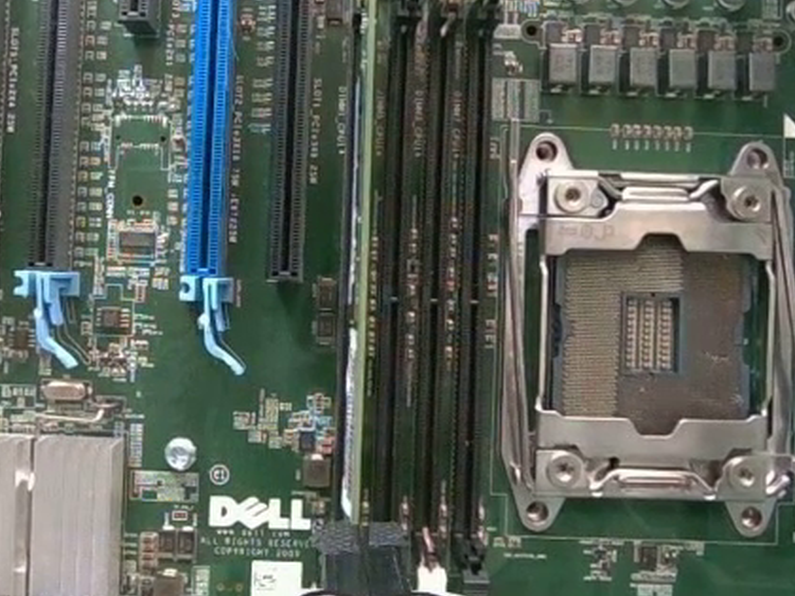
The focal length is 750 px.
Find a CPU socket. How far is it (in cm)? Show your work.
Position in the image: (653, 298)
Opposite edges: (657, 497), (666, 174)
Apparent size = sqrt((666 - 657)^2 + (497 - 174)^2) = 323 px
True size: about 8.4 cm
Distance from the camera = focal length * true size / apparent size = 750 * 8.4 / 323 = 19.5 cm
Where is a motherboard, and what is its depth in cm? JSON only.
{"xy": [292, 182], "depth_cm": 19.5}
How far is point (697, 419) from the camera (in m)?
0.194
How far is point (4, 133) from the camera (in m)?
0.199
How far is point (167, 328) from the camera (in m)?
0.198
